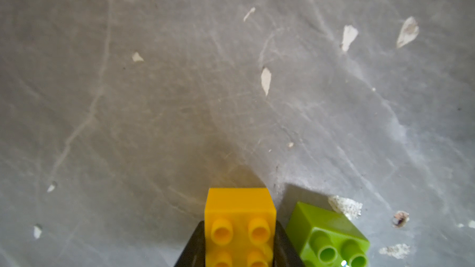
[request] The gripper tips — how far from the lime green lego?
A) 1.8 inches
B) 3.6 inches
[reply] A
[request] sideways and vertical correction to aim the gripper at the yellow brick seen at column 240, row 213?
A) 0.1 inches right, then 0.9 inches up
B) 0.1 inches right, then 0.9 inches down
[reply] A
